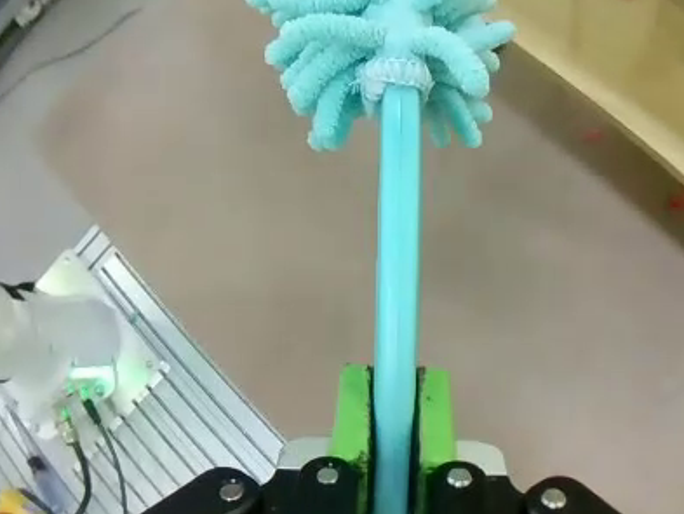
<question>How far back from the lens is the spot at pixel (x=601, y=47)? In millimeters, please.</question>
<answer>501 millimeters</answer>
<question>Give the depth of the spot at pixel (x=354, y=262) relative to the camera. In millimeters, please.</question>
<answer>671 millimeters</answer>
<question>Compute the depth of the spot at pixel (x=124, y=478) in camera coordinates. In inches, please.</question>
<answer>28.6 inches</answer>
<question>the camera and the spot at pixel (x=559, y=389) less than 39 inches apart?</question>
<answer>yes</answer>
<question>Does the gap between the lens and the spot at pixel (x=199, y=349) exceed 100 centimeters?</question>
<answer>no</answer>
